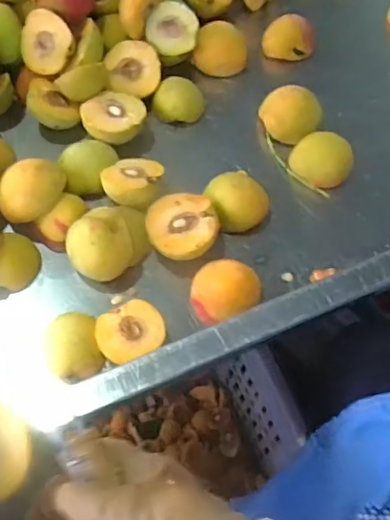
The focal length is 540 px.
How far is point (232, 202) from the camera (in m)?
0.497
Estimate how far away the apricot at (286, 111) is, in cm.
56.6
